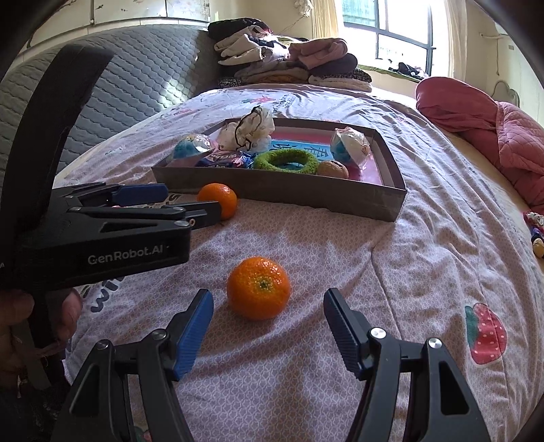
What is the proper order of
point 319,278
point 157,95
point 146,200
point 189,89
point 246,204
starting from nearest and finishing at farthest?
point 319,278, point 146,200, point 246,204, point 157,95, point 189,89

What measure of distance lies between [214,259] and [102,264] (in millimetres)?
103

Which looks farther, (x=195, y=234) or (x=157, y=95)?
(x=157, y=95)

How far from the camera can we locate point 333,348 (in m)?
0.115

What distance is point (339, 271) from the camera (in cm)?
15.0

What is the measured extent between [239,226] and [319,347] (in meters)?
0.120

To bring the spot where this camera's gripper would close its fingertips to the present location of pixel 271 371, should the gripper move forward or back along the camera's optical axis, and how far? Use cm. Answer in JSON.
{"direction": "back", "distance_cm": 2.2}

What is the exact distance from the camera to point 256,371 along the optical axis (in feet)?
0.350

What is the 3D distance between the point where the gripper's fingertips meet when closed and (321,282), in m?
0.040

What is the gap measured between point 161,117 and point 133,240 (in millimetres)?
757

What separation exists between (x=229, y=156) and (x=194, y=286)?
16.4 cm

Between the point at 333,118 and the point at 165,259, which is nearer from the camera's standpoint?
the point at 165,259

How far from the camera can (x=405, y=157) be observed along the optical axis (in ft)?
0.967

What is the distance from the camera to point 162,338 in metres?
0.069

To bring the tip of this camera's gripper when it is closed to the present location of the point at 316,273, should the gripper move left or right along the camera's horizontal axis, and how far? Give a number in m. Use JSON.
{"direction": "right", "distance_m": 0.033}

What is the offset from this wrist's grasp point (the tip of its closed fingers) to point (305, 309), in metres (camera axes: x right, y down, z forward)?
(0.022, 0.011, 0.004)

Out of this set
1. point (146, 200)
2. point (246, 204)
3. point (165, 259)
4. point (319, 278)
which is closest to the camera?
point (165, 259)

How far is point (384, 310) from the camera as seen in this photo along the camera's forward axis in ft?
0.408

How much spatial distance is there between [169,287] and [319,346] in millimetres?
120

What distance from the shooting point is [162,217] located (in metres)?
0.101

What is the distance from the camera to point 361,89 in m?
0.909

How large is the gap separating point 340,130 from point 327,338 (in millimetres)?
242

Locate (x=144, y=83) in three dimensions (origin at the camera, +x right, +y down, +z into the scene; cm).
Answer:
(-58.1, -71.6, 63.6)

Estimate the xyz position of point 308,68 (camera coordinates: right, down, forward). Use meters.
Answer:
(0.225, -0.979, 0.899)

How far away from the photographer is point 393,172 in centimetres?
21.3

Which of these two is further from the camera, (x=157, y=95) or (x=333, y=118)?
(x=157, y=95)

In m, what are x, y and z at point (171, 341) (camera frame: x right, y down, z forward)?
(-0.040, 0.042, 0.070)
